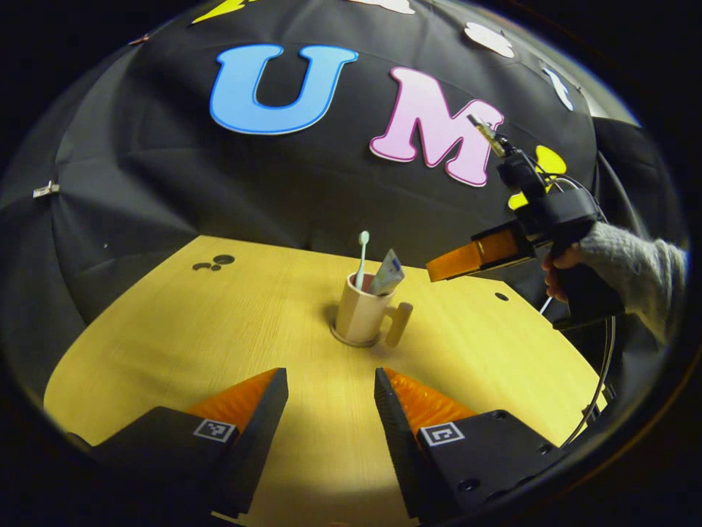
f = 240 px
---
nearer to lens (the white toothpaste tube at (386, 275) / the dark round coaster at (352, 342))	the white toothpaste tube
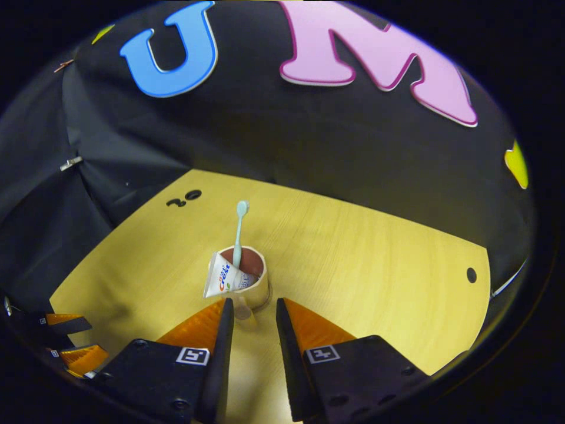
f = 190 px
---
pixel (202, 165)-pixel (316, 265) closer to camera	pixel (316, 265)
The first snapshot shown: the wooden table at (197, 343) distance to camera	0.262 meters
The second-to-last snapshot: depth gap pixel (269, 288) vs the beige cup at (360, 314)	0.121 meters
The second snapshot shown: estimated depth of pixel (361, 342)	0.069 meters
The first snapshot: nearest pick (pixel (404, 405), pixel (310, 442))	pixel (404, 405)
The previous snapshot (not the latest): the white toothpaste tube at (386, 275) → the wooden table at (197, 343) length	0.288 meters
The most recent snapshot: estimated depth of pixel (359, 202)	0.461 meters
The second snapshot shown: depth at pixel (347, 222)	0.430 meters
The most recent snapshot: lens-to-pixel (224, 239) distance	0.394 meters
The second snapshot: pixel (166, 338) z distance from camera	0.069 meters
